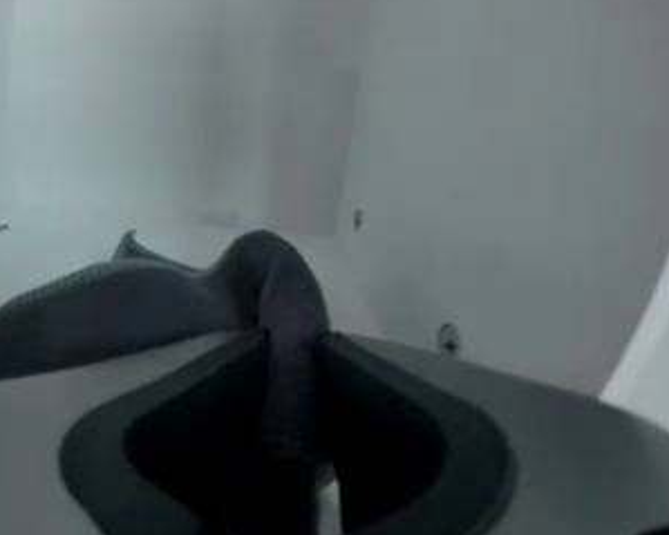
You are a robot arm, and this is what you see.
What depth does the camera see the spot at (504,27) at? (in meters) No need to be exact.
The camera is 0.09 meters from the spot at (504,27).
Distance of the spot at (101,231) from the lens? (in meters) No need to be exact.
Roughly 0.22 meters.
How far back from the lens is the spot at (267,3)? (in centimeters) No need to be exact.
That's 19 centimeters.
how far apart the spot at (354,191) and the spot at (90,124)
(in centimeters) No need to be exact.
Looks like 22 centimeters.
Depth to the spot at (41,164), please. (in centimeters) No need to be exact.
It's about 22 centimeters away.
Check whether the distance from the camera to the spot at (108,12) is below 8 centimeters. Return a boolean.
False
